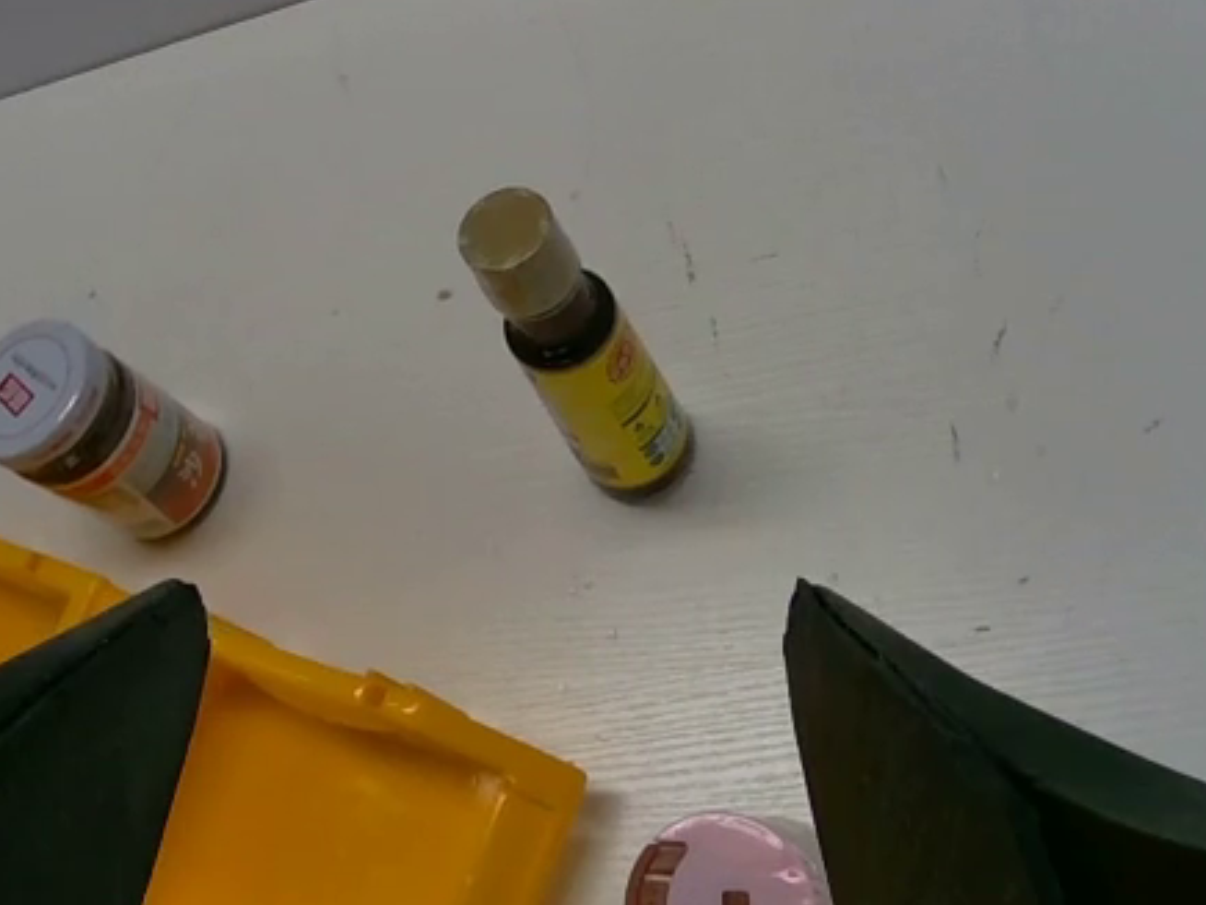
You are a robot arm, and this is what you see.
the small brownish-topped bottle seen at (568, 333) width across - 3.5 cm
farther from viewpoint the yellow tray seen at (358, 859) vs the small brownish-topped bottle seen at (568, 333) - the yellow tray
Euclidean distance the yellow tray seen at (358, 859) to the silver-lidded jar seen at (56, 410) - 20.3 cm
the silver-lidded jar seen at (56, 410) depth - 40.9 cm
